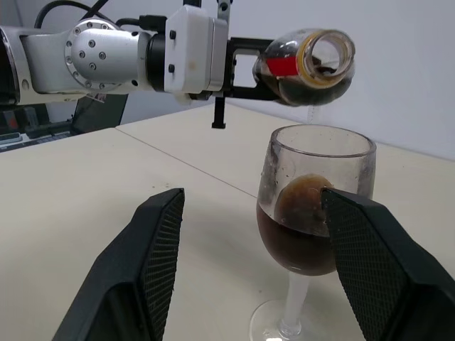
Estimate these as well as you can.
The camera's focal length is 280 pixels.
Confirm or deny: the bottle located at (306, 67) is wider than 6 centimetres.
No
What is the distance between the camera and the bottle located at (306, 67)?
17.5 centimetres
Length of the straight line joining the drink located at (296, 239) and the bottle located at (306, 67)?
10.6 centimetres
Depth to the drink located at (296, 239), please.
15.7 centimetres
